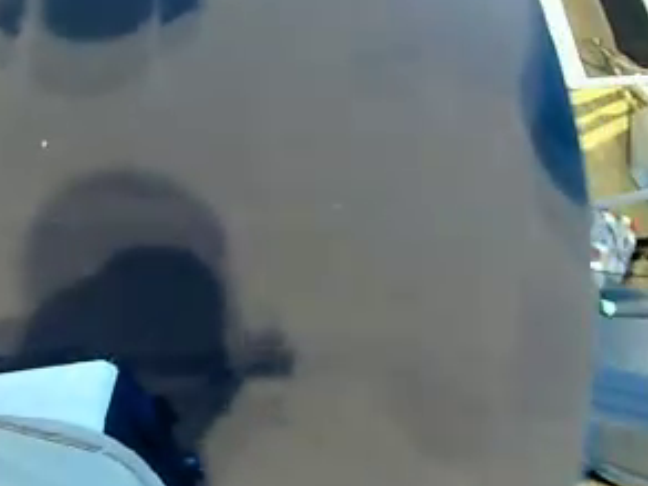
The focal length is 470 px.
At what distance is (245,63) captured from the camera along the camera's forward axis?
26.6cm

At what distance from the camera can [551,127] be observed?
1.162 ft

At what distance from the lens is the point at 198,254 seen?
239 mm

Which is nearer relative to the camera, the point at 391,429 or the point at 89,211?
the point at 89,211

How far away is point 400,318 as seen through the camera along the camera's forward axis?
276 millimetres

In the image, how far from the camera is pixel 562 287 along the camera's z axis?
33.3cm

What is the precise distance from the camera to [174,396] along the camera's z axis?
223 millimetres

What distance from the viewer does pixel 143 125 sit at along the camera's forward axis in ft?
0.785

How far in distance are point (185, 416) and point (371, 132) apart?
19.9 centimetres

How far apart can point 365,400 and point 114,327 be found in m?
0.146

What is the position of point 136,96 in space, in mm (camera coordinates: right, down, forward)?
(-98, -86, 241)

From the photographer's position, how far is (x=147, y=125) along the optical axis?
24.0 cm

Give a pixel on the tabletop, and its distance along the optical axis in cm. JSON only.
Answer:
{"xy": [340, 103], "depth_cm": 28.3}

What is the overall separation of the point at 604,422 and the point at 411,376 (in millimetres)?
541

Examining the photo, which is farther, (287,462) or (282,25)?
(282,25)

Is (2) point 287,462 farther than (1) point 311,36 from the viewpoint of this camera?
No

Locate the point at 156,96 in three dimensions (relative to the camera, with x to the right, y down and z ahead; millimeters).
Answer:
(-88, -86, 244)

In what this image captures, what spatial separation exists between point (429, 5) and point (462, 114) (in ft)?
0.309
